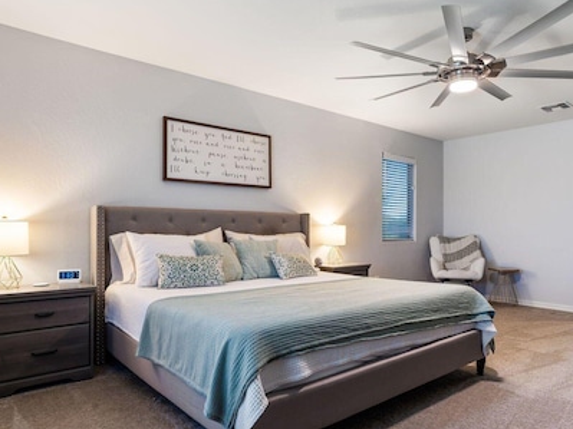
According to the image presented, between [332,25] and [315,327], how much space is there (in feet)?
7.17

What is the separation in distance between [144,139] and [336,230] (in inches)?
91.1

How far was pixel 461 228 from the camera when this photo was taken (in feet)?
21.6

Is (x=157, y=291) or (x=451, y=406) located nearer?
(x=451, y=406)

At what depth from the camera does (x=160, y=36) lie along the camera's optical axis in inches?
133

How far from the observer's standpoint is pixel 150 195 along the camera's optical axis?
395 cm

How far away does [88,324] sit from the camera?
3.14 metres

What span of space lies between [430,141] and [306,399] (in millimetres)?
5590

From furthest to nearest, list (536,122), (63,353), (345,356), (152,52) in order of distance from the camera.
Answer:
(536,122) → (152,52) → (63,353) → (345,356)

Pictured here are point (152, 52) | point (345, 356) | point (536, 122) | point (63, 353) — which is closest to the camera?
point (345, 356)

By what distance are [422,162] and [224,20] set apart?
4.32 metres

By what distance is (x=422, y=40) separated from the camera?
3.22 m

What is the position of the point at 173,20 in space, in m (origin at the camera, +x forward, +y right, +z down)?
(3.12, -0.79, -1.37)

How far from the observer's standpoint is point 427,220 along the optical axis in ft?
21.4

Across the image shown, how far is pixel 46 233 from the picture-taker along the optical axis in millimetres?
3450

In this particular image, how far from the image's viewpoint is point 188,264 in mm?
3301

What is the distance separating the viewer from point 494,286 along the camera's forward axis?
618 centimetres

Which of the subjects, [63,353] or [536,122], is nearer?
[63,353]

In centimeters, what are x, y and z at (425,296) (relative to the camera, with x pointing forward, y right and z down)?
(275, 95, 56)

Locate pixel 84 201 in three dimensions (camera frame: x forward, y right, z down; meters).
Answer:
(3.63, -1.65, -0.10)

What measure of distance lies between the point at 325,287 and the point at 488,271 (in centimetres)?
413

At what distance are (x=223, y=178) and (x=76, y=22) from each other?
1754mm
